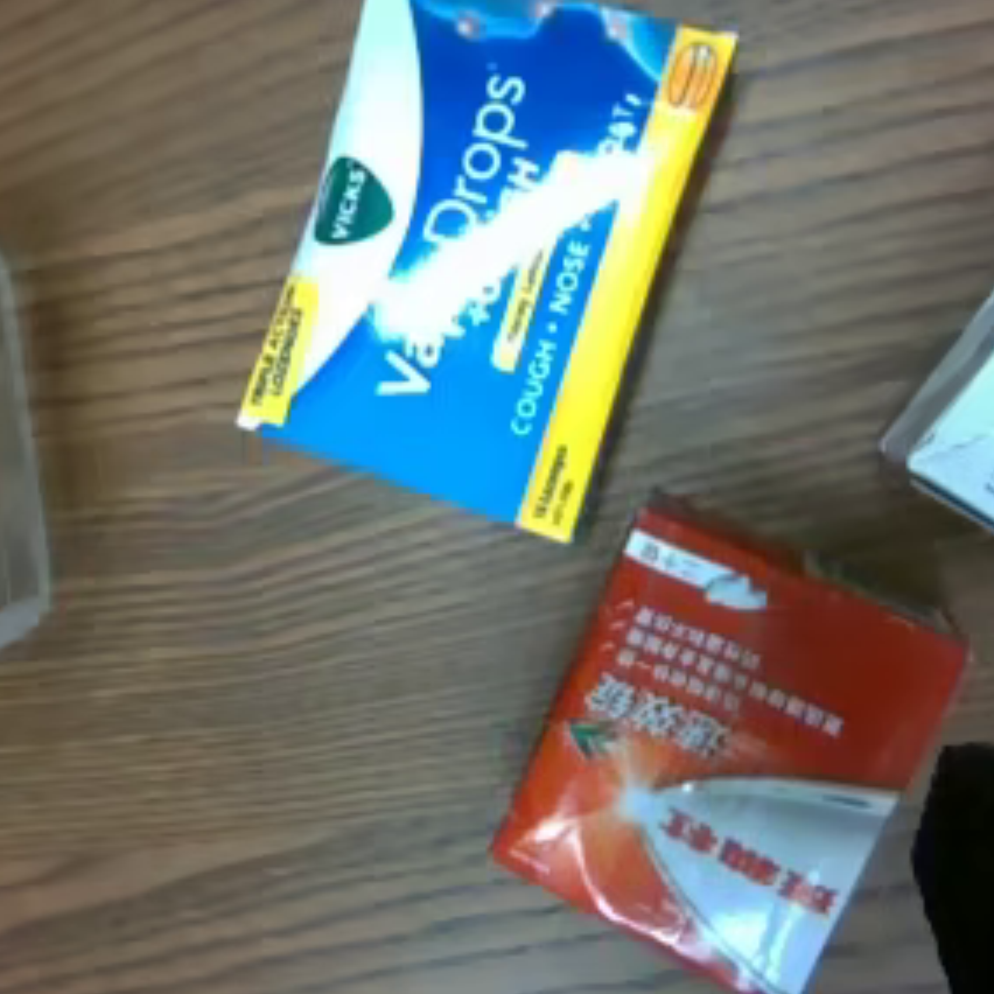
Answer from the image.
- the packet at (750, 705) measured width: 68 mm
